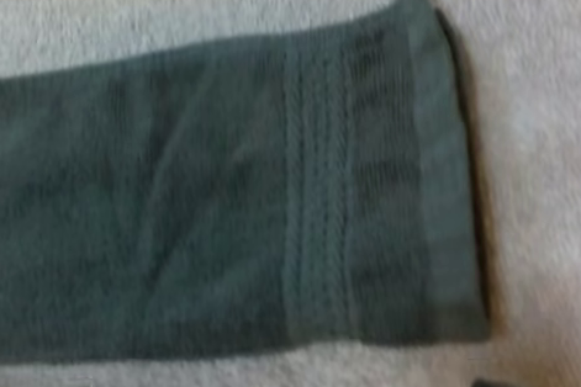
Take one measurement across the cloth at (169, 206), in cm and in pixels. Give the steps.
Physical size ≈ 13.7 cm
Edge pixels: (160, 53), (179, 357)
Size in the image = √((179 − 160)² + (357 − 53)²) = 305 px
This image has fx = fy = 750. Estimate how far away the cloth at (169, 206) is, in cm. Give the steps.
Depth = focal length × physical size ÷ size in the image = 750 × 13.7 ÷ 305 = 33.7 cm
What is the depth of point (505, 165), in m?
0.278
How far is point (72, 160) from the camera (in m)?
0.350
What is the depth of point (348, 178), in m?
0.295
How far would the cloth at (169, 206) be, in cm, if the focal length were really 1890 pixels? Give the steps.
Depth = focal length × physical size ÷ size in the image = 1890 × 13.7 ÷ 305 = 84.9 cm
